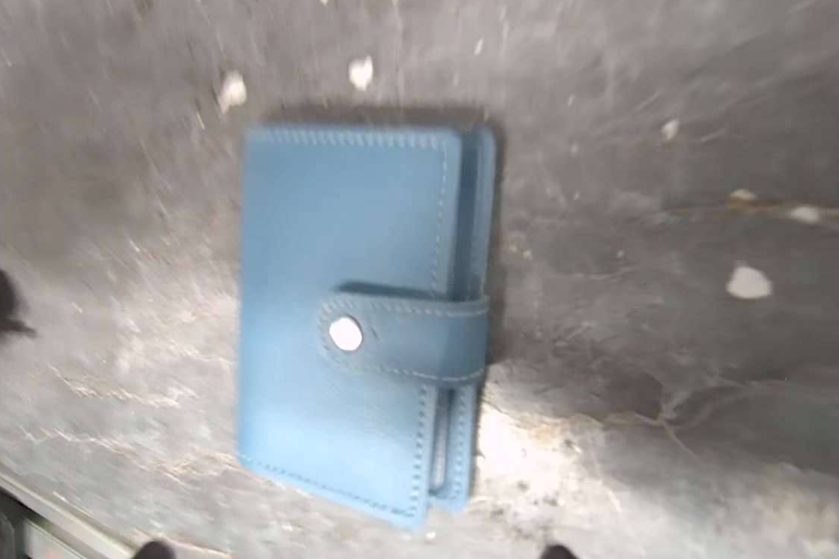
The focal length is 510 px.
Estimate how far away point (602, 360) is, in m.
0.131
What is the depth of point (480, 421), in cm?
14.9
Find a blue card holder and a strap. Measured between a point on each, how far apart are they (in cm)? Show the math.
Blue card holder: at (366, 204), depth ≈ 14.2 cm
Strap: at (425, 339), depth ≈ 13.6 cm
Offset across the image ≈ 3.8 cm
Depth offset = 14.2 - 13.6 = 0.6 cm
Distance = √(offset across the image² + depth offset²) = √(3.8² + 0.6²) = 3.8 cm
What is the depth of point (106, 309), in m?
0.228
